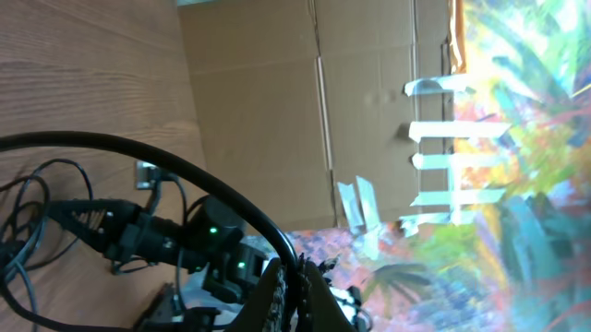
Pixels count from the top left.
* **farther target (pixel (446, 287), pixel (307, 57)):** pixel (446, 287)
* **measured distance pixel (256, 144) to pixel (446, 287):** 91.6 cm
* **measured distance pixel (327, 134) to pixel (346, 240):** 40.8 cm
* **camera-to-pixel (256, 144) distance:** 103.9 cm
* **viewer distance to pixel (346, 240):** 112.7 cm
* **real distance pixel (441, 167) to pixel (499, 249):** 40.2 cm
